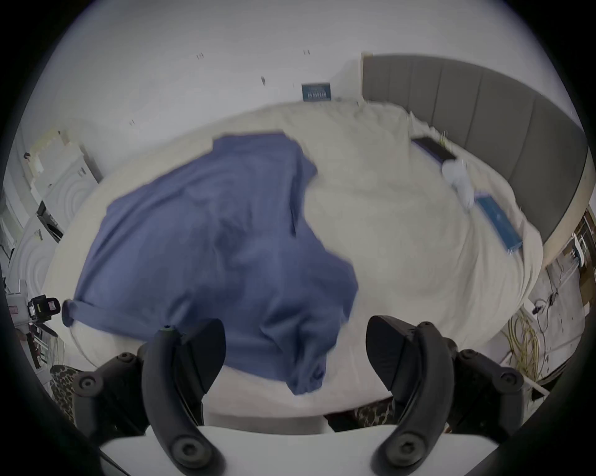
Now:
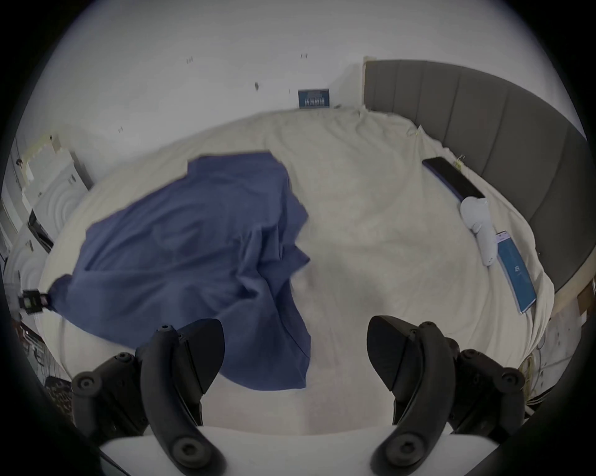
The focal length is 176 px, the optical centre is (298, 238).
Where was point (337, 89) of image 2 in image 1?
[337, 83]
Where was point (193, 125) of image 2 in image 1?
[203, 117]
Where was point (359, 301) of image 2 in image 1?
[362, 221]
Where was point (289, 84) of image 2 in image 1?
[293, 78]
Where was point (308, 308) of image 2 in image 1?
[324, 224]
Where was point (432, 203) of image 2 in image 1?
[417, 166]
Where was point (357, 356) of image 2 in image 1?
[365, 256]
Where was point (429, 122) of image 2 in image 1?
[418, 107]
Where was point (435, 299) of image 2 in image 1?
[421, 224]
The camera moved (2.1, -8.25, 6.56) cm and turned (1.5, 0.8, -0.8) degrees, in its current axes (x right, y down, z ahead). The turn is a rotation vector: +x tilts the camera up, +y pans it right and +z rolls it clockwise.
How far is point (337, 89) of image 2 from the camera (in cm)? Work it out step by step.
Match in image 1: (337, 83)
Lens distortion: too large to triangulate
Depth by eye ≈ 76.3 cm
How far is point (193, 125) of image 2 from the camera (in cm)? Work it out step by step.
Match in image 1: (203, 117)
Lens distortion: too large to triangulate
Depth by eye ≈ 79.2 cm
